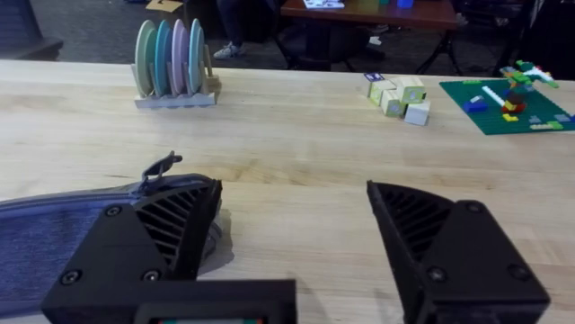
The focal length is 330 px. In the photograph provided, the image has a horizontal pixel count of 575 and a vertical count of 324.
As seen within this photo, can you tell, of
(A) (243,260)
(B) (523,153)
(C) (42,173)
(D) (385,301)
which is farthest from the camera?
(B) (523,153)

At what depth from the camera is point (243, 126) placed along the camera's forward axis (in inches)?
19.50

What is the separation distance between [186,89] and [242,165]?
0.18 meters

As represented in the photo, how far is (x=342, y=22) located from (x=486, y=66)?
62.89 inches

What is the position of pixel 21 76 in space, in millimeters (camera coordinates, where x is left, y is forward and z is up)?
(509, 619, 153)

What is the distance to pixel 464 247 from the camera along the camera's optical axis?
0.12 m

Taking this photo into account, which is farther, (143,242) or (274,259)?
(274,259)

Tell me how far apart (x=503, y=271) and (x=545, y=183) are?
0.39 m

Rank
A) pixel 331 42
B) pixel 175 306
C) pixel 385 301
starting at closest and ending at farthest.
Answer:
pixel 175 306
pixel 385 301
pixel 331 42

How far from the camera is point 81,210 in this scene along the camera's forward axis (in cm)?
26.2

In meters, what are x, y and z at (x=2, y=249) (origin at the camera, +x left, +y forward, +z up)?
(0.228, 0.259, -0.073)

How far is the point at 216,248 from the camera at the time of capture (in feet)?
1.09

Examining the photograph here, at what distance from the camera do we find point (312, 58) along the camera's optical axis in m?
1.49

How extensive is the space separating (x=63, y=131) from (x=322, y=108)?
39.1 centimetres

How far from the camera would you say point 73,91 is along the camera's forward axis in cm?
57.4

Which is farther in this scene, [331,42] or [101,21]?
[101,21]

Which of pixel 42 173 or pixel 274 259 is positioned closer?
pixel 274 259

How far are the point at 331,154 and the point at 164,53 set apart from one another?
0.28m

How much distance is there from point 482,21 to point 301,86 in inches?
117.12

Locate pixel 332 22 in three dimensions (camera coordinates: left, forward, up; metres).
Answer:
(-0.175, 1.384, 0.566)

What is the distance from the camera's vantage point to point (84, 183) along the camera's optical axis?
0.40 metres

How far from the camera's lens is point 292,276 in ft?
1.02

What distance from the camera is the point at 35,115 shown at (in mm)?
515
